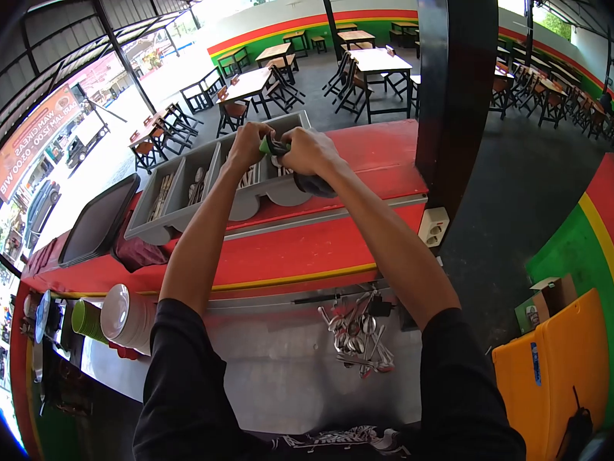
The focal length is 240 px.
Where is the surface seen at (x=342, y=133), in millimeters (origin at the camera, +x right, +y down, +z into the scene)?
(100, -274, 620)

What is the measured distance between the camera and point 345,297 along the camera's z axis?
75.1 centimetres

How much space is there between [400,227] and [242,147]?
0.291m

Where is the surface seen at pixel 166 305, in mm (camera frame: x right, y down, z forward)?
(-174, 92, 243)

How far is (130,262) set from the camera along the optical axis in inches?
22.94

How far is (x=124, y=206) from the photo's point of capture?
0.649 m

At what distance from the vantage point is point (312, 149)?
0.345 m

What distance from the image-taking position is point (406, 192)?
451mm

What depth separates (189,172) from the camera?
0.574 m

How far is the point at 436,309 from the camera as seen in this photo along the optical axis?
23.2 centimetres

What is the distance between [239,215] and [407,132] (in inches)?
18.75

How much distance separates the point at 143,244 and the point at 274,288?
44.2 cm

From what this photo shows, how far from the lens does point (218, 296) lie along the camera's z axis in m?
0.817

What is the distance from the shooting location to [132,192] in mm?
706

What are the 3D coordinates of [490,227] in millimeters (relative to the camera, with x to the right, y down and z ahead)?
(1467, -25, 1465)
